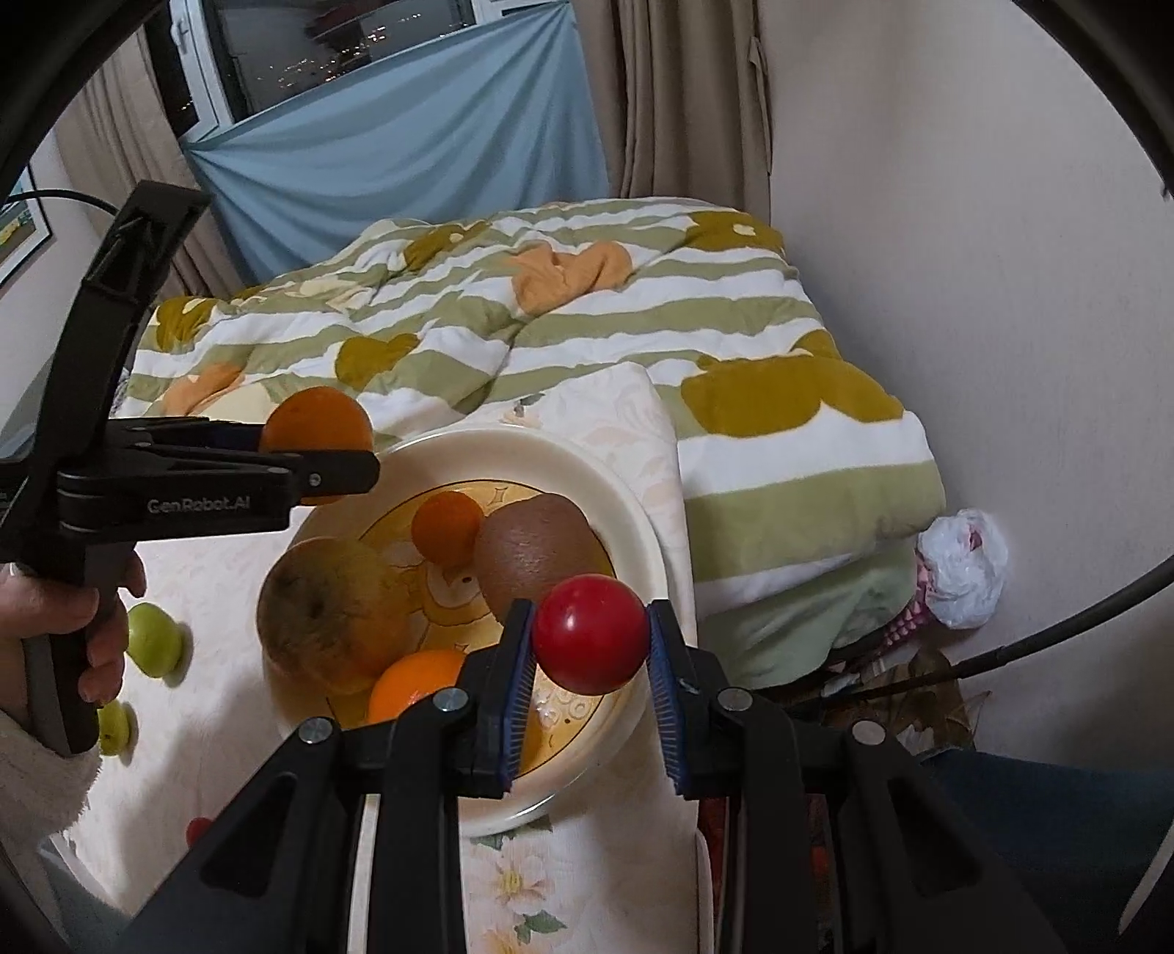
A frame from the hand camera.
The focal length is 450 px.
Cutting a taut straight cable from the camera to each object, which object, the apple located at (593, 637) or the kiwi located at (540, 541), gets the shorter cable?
The apple.
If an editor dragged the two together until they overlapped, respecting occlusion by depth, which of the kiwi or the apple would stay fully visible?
The apple.
